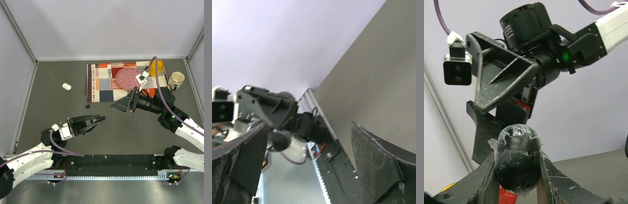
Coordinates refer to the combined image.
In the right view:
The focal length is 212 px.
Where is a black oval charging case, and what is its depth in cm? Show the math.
Pixel: (518, 155)
Endpoints: (516, 124), (516, 193)
Size in the image = 193 - 124 = 69 px
Real size ~ 3.8 cm
Distance from the camera = focal length * real size / size in the image = 212 * 3.8 / 69 = 11.7 cm
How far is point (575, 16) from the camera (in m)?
0.673
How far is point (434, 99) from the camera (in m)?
0.972
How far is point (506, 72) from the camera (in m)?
0.216
